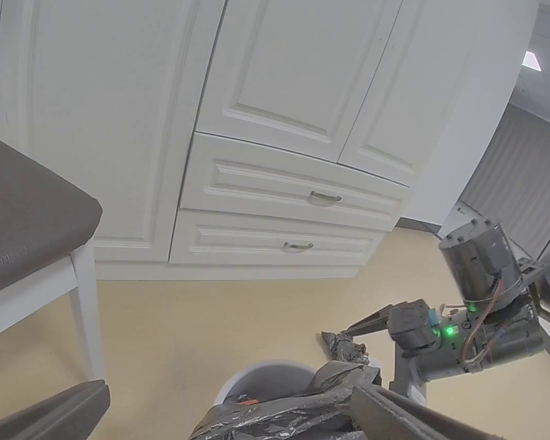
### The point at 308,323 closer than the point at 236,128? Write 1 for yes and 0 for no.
0

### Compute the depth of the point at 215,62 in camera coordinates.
approx. 481 mm

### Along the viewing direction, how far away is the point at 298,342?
approx. 723 mm

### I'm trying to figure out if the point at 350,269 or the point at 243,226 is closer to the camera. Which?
the point at 243,226

